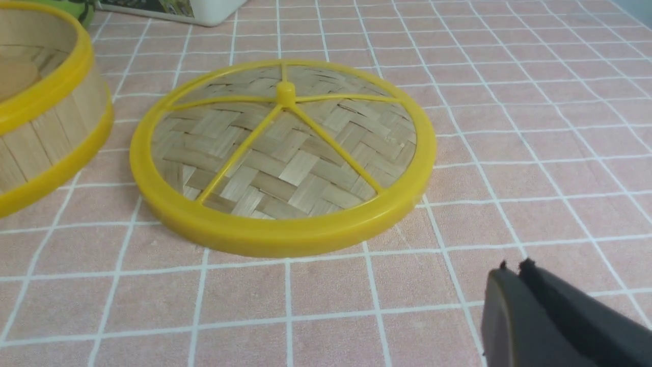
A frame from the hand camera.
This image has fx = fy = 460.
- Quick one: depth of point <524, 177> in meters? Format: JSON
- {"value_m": 0.329}
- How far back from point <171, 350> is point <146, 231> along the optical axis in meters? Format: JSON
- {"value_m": 0.059}
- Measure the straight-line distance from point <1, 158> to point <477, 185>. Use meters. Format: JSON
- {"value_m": 0.303}
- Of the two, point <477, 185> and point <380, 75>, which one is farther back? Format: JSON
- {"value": "point <380, 75>"}
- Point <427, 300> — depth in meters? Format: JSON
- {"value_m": 0.253}
